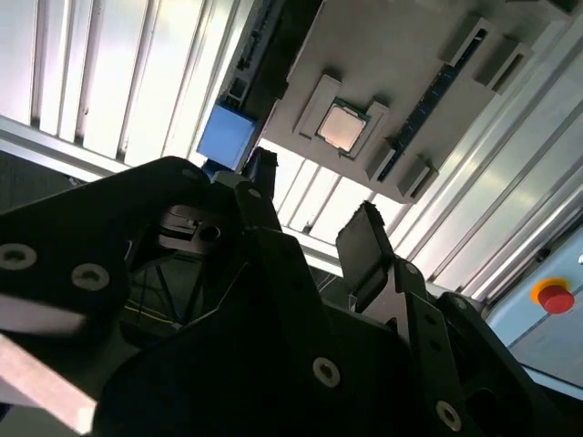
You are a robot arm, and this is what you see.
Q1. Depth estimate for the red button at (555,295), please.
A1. About 360 mm

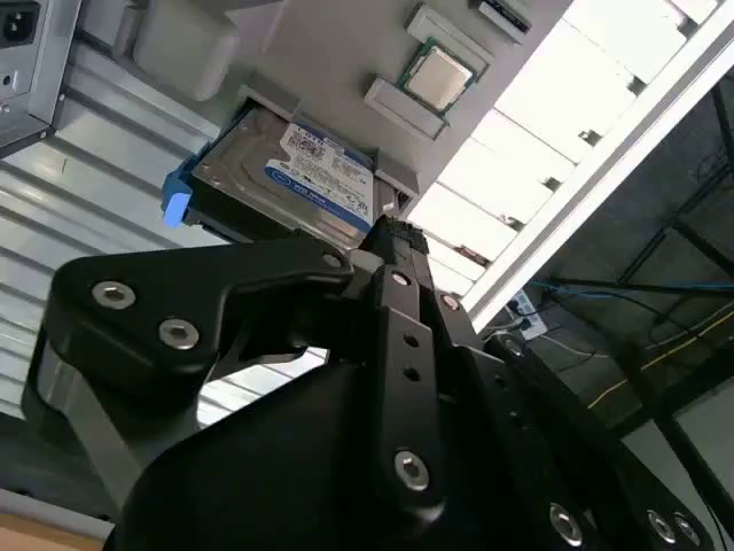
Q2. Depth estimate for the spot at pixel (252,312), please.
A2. About 97 mm

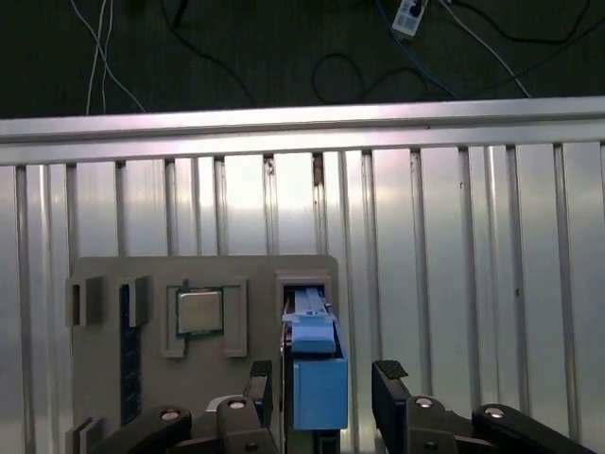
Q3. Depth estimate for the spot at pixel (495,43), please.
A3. About 1169 mm

